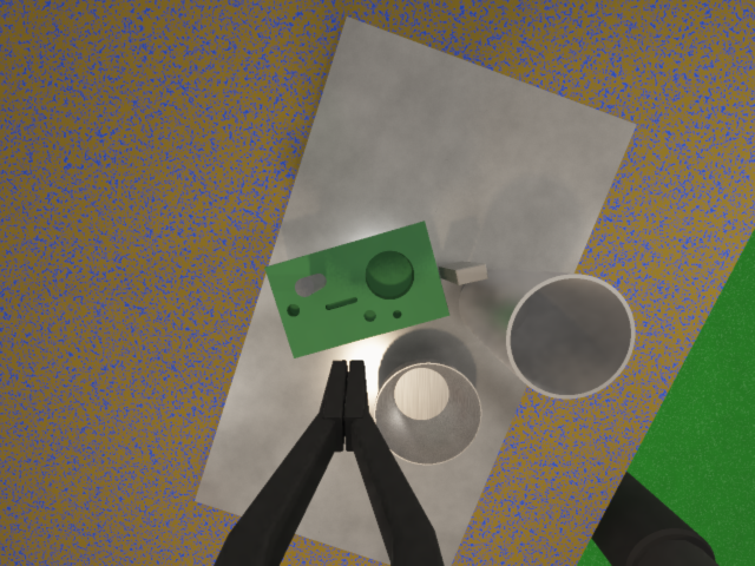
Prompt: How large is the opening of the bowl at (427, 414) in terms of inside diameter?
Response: 91 millimetres

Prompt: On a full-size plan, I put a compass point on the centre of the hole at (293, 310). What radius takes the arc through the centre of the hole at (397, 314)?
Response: 80 millimetres

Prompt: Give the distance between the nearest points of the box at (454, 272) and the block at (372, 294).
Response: 11 millimetres

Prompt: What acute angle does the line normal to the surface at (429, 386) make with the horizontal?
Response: 90 deg

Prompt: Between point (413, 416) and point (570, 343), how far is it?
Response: 159 millimetres

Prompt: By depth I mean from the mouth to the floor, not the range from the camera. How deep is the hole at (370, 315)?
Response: 5 millimetres

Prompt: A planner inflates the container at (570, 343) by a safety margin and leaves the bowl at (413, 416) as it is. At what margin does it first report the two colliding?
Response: 31 millimetres

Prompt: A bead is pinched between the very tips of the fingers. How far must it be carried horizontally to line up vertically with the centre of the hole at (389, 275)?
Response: 51 millimetres

